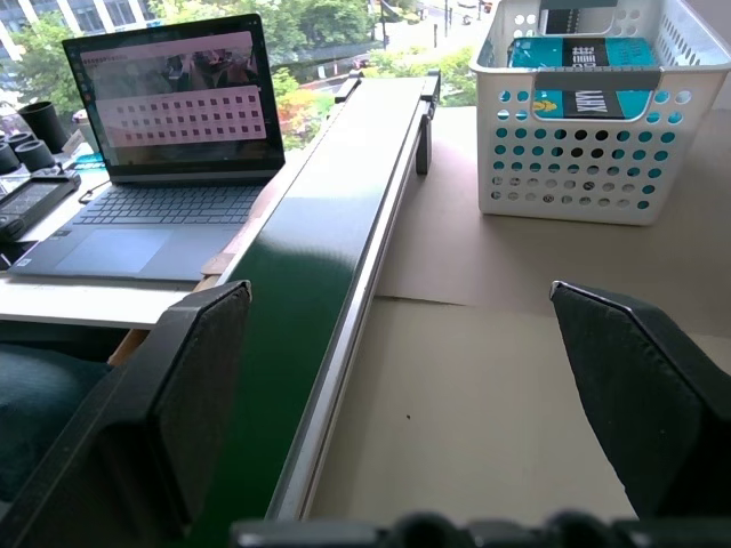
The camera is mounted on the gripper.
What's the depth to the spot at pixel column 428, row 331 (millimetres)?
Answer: Around 304 millimetres
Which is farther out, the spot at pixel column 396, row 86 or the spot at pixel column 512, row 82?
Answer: The spot at pixel column 396, row 86
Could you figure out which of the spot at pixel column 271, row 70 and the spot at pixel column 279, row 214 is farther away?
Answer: The spot at pixel column 271, row 70
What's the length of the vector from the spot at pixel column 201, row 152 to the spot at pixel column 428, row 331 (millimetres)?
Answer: Around 516 millimetres
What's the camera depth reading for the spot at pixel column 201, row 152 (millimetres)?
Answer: Around 671 millimetres
